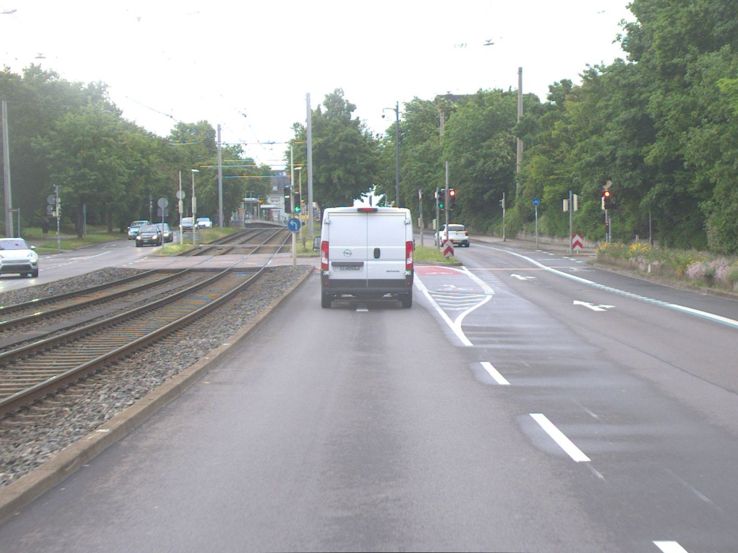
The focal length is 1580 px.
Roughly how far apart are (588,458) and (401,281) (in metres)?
21.9

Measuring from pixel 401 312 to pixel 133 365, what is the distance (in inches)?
476

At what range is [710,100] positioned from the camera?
59.2m

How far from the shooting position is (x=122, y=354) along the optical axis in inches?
946

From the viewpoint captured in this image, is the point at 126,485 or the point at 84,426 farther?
the point at 84,426

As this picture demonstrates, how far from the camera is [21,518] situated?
886 cm

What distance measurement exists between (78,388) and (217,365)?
1.80 meters

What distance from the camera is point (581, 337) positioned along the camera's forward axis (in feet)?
84.1

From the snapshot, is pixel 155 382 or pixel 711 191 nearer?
pixel 155 382

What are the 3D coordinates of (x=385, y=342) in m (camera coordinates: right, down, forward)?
(0.26, 1.01, 24.26)

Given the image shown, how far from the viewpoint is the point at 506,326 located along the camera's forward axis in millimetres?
28272

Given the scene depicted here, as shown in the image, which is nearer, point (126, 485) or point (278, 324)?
point (126, 485)

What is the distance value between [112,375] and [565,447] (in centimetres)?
901

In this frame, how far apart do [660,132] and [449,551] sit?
57.3 m

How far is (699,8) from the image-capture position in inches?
2327

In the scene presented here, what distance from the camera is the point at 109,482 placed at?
10.6m

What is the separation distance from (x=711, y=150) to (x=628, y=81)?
11934mm

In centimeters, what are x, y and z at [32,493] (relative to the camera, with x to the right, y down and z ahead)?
(-204, 131, 961)

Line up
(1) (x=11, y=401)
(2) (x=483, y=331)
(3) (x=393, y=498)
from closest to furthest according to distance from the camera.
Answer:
(3) (x=393, y=498) → (1) (x=11, y=401) → (2) (x=483, y=331)

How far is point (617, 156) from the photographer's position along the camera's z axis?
214ft

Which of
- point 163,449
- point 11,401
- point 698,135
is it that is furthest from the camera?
point 698,135

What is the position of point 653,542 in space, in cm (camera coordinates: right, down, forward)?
(153, 143, 850)

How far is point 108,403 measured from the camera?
16069 mm
